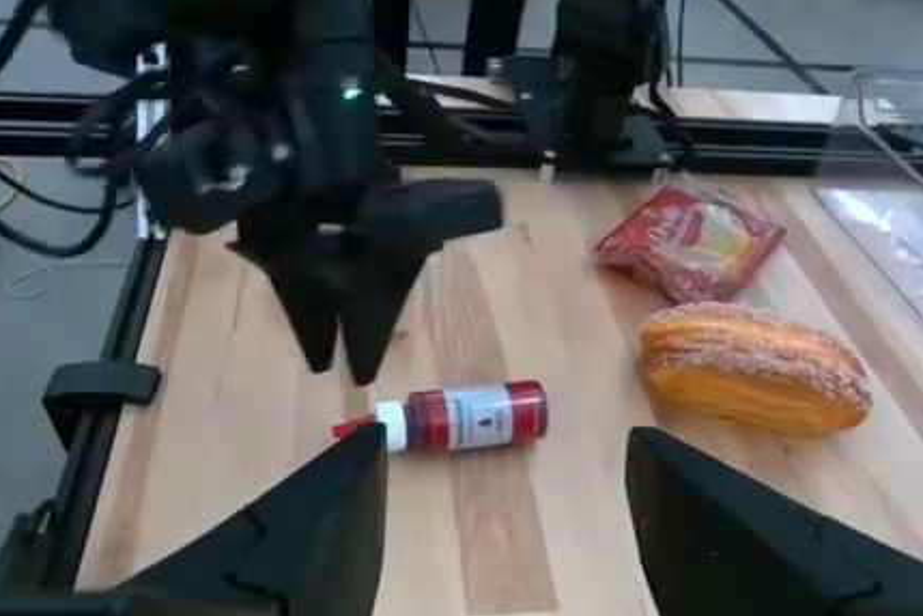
the bread roll grip opening	7 cm.
the bread roll camera distance	41 cm.
the bread roll len	13 cm.
